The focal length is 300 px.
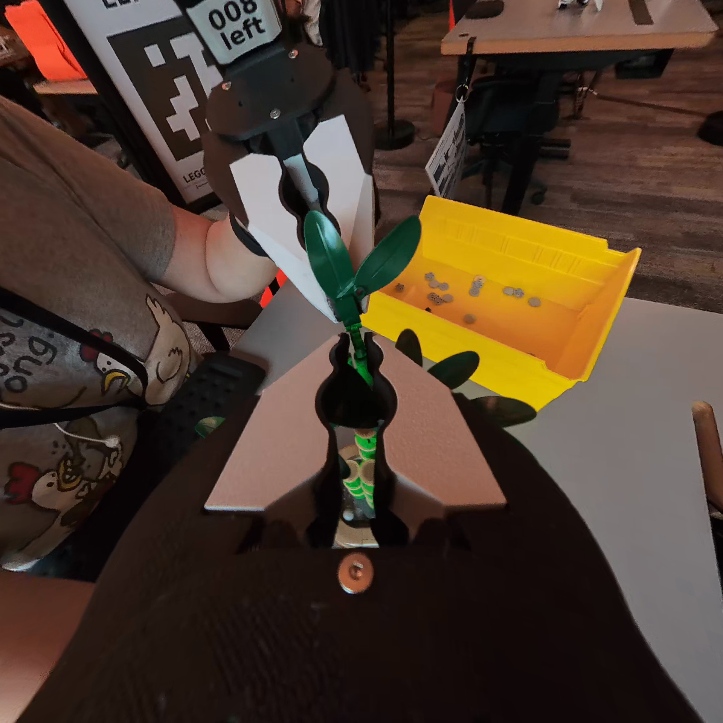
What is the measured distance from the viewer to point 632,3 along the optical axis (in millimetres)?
1062

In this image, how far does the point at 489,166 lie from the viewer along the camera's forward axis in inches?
66.56

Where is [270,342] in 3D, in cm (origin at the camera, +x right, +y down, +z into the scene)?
(-13.8, -2.8, 46.1)

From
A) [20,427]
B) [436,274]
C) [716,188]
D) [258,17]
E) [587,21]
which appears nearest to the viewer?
[258,17]

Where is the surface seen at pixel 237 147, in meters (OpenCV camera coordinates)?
(-0.065, -0.112, 0.159)

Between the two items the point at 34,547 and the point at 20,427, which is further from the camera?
the point at 34,547

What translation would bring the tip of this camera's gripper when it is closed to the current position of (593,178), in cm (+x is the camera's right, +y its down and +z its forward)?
(142.7, -110.9, 170.9)

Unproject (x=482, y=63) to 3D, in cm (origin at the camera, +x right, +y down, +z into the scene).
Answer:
(93.2, -229.1, 233.4)

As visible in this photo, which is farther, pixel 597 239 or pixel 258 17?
pixel 597 239

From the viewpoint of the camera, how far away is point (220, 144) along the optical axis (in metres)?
0.162

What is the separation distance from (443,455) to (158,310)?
1.356 ft

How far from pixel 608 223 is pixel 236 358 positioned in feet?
6.710

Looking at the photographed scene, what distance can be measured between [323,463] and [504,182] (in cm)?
232.6

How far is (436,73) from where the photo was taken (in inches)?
130.30

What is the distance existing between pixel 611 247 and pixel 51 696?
2.049m

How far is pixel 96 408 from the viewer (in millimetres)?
301

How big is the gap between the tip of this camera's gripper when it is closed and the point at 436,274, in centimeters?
39.9

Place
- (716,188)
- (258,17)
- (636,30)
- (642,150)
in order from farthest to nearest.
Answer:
(642,150) → (716,188) → (636,30) → (258,17)

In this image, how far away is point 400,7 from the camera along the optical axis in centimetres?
480.0

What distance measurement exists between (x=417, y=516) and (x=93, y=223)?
41.2 cm

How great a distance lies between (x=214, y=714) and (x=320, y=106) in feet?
0.697

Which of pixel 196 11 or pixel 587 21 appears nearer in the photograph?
pixel 196 11

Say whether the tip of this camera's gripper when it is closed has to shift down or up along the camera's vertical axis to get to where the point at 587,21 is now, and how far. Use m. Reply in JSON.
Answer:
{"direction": "up", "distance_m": 1.106}

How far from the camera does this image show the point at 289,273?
14.1 centimetres

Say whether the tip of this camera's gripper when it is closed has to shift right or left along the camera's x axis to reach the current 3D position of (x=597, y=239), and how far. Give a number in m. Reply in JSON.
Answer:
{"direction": "right", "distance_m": 0.287}

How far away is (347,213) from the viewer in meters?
0.136

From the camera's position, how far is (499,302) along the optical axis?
18.04 inches
